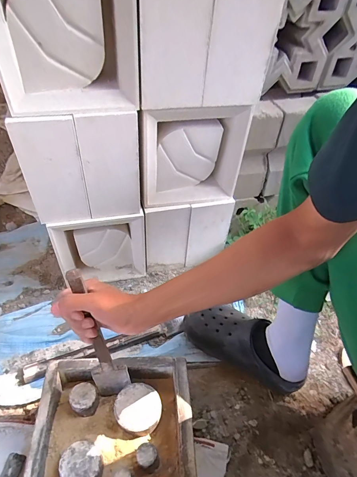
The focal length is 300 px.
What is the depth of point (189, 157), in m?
0.57
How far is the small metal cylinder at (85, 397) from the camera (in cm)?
49.6
